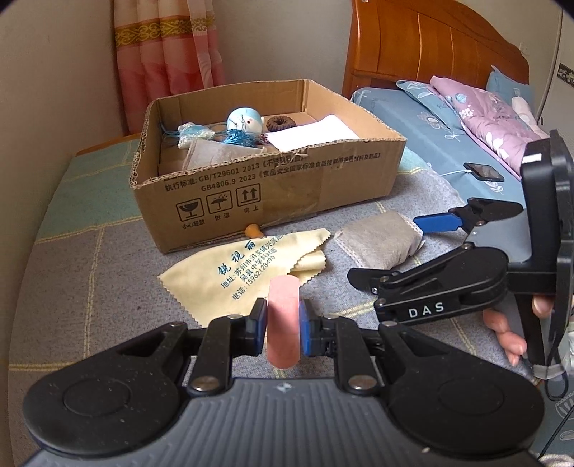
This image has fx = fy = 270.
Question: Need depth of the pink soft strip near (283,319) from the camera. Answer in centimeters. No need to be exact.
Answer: 14

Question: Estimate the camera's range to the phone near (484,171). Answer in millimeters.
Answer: 594

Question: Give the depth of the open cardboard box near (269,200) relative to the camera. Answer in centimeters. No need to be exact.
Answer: 22

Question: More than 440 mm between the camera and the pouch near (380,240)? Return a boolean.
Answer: False

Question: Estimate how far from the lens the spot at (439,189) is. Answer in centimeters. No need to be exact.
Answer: 30

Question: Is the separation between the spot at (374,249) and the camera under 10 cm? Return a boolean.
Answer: False

